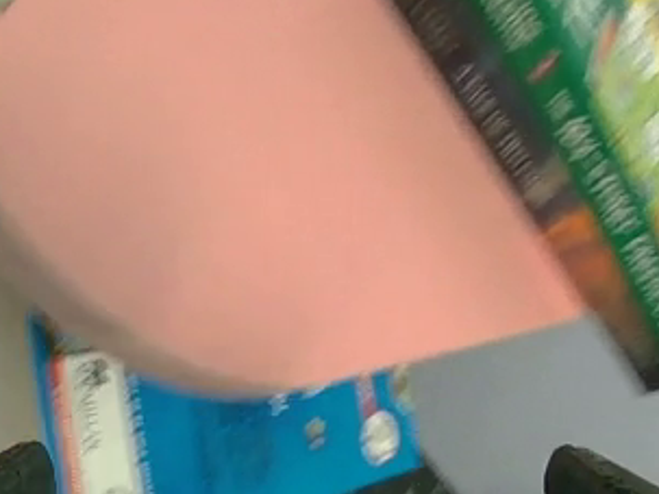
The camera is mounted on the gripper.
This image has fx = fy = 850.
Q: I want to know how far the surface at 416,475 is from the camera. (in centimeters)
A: I'd estimate 83 centimeters.
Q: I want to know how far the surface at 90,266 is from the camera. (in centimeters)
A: I'd estimate 17 centimeters.
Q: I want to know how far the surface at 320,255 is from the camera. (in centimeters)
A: I'd estimate 22 centimeters.
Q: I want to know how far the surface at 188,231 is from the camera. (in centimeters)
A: I'd estimate 19 centimeters.
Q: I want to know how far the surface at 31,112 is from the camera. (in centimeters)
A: I'd estimate 17 centimeters.
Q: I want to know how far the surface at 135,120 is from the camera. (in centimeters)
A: I'd estimate 19 centimeters.
